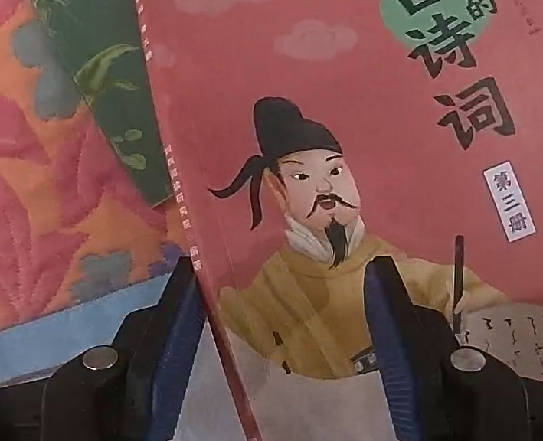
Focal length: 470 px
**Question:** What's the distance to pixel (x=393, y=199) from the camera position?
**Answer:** roughly 6.2 in

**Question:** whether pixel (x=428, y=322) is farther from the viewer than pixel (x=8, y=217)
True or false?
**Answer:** false

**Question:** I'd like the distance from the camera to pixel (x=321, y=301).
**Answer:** roughly 5.5 in

